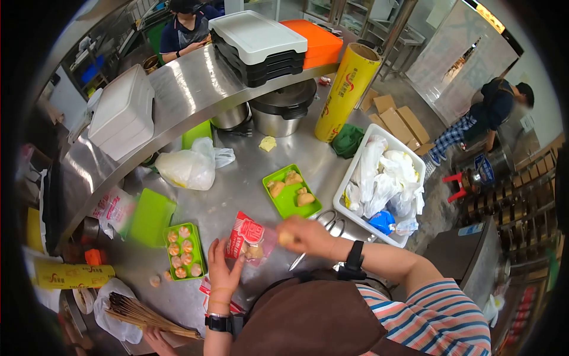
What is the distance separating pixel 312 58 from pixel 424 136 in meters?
1.891

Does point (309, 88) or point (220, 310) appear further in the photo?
point (309, 88)

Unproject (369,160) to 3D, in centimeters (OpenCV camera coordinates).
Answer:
(23.0, -8.4, 51.5)

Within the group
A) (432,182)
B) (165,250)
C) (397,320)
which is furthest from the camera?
(432,182)

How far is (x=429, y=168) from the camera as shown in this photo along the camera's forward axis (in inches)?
69.50

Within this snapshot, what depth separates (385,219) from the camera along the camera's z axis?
48.2 centimetres

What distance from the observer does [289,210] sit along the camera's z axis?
533 millimetres

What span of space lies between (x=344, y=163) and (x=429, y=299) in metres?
0.535

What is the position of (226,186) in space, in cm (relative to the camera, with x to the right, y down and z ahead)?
(-21.1, -0.4, 55.2)

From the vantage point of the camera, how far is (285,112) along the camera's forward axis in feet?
1.504

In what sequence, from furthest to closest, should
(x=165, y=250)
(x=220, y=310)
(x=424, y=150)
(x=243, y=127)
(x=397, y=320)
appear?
1. (x=424, y=150)
2. (x=243, y=127)
3. (x=165, y=250)
4. (x=220, y=310)
5. (x=397, y=320)

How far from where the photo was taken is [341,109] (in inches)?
18.68

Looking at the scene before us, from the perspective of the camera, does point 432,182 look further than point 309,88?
Yes

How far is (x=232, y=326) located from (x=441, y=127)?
325.0 cm

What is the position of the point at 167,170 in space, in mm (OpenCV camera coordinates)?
(-370, -52, 445)

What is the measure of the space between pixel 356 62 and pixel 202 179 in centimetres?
49.3

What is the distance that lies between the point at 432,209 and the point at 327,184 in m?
1.760

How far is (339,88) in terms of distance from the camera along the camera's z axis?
40.7 centimetres

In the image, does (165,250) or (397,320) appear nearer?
(397,320)

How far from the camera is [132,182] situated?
558mm

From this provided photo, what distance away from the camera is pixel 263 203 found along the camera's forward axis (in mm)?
542

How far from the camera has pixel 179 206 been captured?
51.4 centimetres

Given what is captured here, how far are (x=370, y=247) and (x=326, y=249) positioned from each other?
0.326 feet
